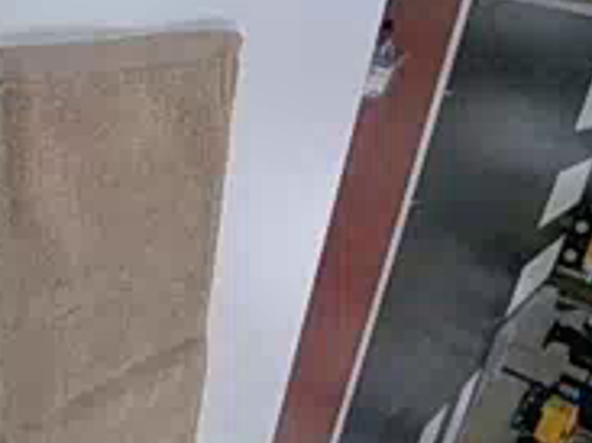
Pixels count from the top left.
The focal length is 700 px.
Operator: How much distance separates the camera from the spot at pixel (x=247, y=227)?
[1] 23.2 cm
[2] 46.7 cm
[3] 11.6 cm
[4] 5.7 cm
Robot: 2
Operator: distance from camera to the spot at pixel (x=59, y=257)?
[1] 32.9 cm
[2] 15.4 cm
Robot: 1
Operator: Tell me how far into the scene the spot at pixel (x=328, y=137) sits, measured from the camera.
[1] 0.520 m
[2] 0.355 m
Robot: 1
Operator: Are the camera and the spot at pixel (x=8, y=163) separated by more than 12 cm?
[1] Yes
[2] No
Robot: 1
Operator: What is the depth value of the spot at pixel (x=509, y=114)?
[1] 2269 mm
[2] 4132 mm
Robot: 2
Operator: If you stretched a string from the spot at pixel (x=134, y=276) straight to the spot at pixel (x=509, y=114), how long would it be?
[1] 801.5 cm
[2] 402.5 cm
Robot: 2
